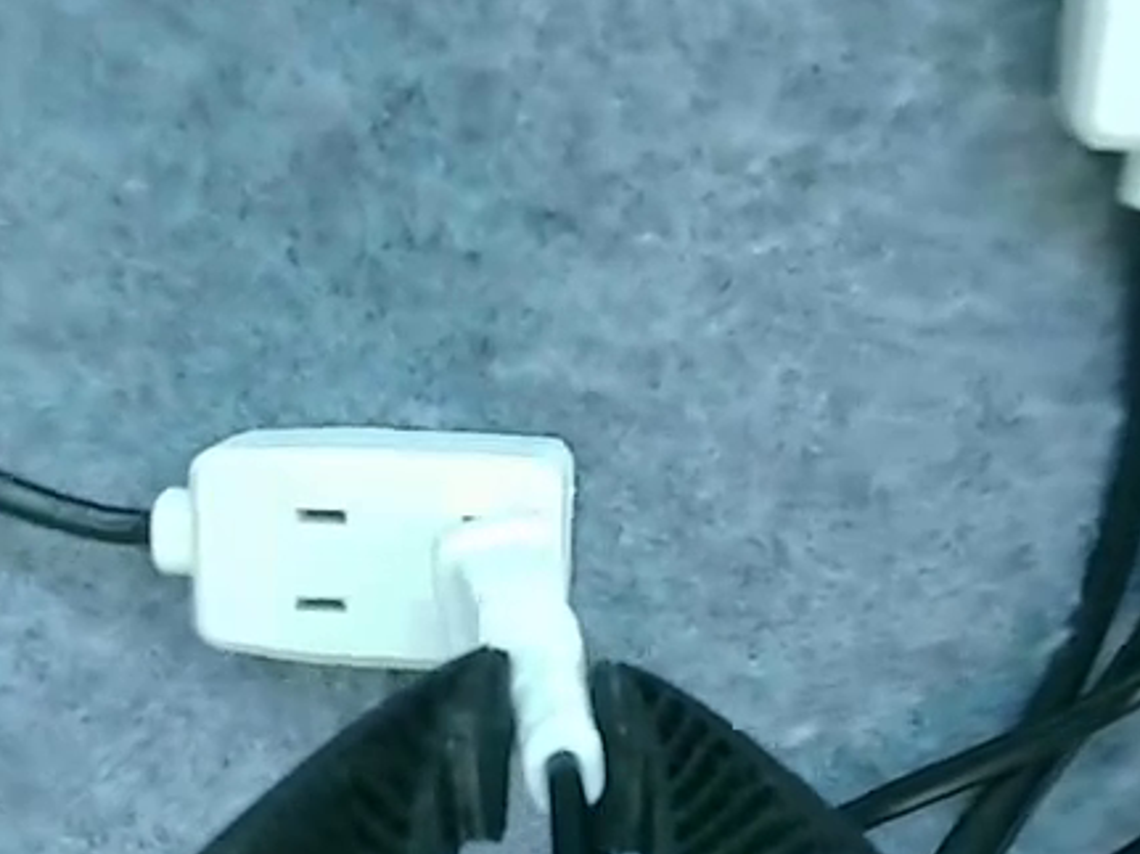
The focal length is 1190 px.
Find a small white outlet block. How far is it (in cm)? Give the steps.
Position in the image: (302, 535)
Endpoints: (355, 665), (367, 430)
Size in pixels = √((367 - 355)² + (665 - 430)²) = 235 px
True size ≈ 2.9 cm
Distance from the camera = focal length × true size / size in pixels = 1190 × 2.9 / 235 = 14.7 cm
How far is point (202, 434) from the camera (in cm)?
15.2
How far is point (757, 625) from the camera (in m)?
0.156
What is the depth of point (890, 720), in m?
0.159
